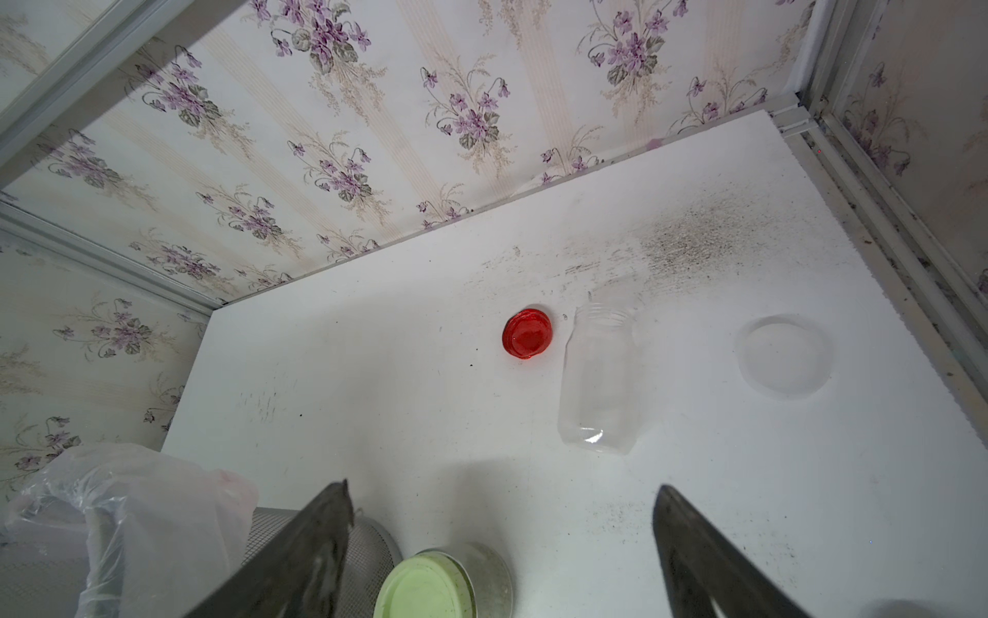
remaining stroke from the gripper tips to the pale green lid at pixel column 427, row 586 (millimeters):
88
forward end effector travel left to the red lid at pixel column 526, row 338 (millimeters):
317
the pale green lid at pixel column 427, row 586 horizontal offset from tool tip (millimeters; count left as positive):
56
